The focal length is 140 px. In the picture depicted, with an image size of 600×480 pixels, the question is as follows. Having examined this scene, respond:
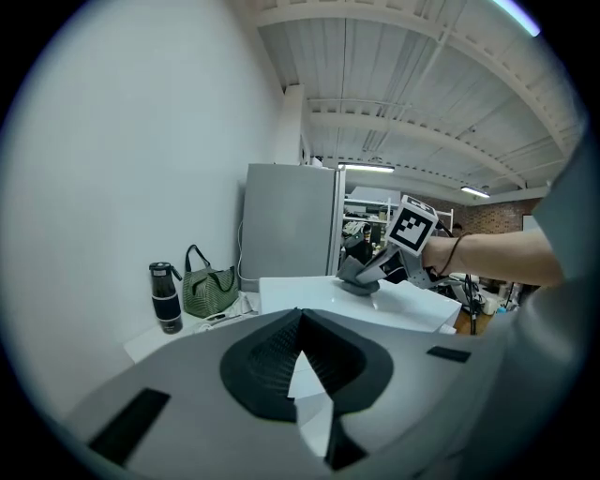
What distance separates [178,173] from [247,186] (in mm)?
424

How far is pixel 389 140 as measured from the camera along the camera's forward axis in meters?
2.412

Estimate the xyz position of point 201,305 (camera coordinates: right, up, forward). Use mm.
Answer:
(-433, -301, 517)

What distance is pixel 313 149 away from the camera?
11.256ft

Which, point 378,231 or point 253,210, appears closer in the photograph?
point 253,210

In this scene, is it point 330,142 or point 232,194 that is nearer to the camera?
point 232,194

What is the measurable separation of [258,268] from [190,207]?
0.536 m

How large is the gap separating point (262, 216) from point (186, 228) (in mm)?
444

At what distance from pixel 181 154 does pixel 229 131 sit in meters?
0.434

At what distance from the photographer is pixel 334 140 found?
2.856 metres

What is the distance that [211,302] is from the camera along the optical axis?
53.5cm

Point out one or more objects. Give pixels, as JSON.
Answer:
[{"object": "cloth", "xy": [356, 288]}]

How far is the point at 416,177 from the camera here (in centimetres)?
340.0

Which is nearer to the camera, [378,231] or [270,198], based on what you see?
[270,198]

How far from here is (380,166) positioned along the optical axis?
2.860 meters

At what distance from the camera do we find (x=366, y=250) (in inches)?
67.82

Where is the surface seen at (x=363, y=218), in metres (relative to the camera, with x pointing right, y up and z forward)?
(1.733, 0.494, 3.622)

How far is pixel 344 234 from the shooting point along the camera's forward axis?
187.3 cm
